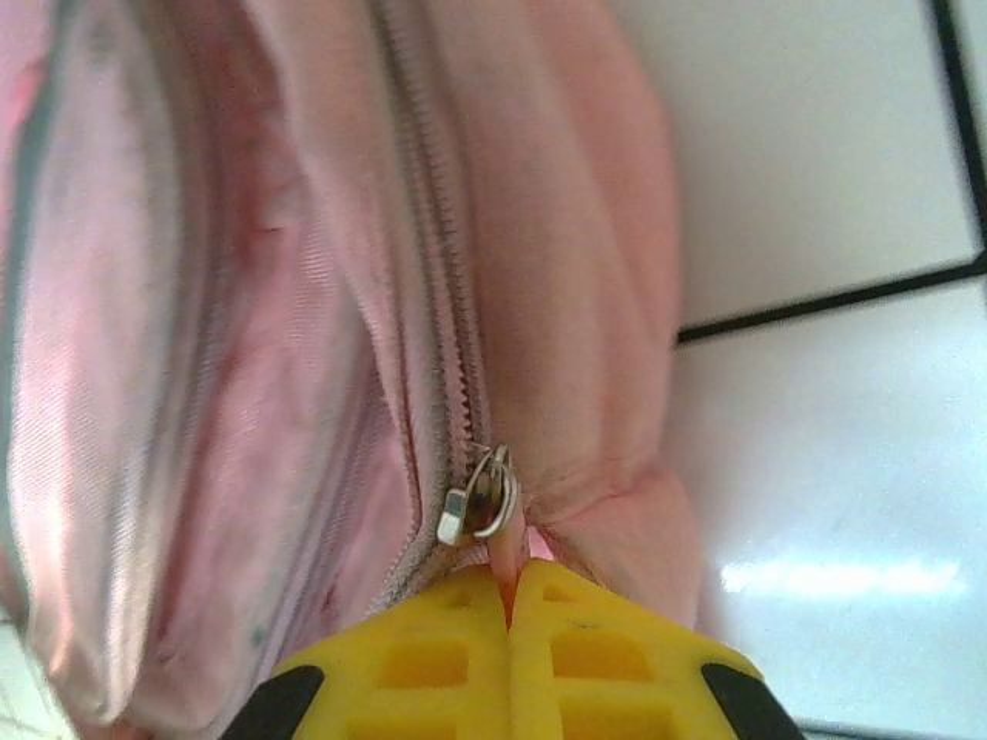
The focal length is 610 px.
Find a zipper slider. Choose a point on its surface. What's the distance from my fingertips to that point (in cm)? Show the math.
Where the fingertips would meet: pixel (506, 601), depth ≈ 9.3 cm
Zipper slider: pixel (478, 501), depth ≈ 8.1 cm
Ahead = object depth − fingertip depth = 8.1 − 9.3 = -1.2 cm
Right of the fingertips ≈ -0.4 cm
Down from the fingertips ≈ -1.8 cm
Total distance = √(ahead² + right² + down²) = √((-1.2)² + (-0.4)² + (-1.8)²) = 2.2 cm
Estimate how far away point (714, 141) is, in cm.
12.3
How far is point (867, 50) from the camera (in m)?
0.11
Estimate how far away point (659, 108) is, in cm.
12.3
